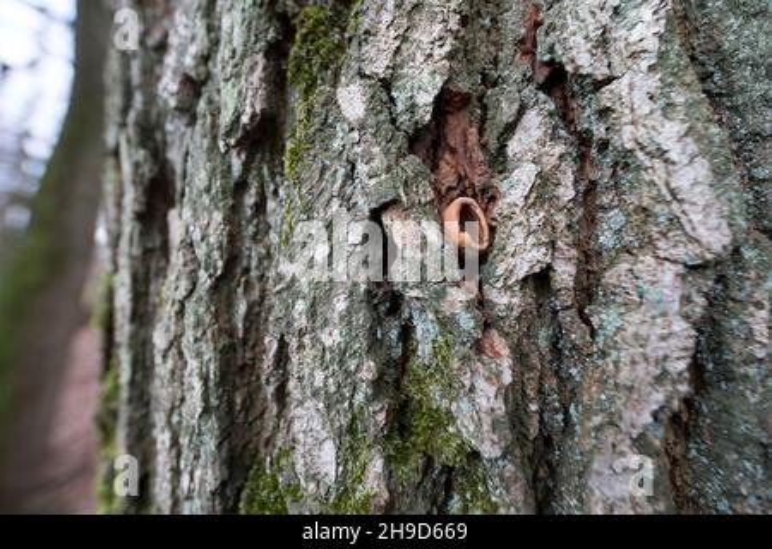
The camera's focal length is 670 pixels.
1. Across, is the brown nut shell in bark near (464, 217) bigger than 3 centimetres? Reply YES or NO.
NO
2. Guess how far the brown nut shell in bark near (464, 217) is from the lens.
Maybe 0.201 metres.
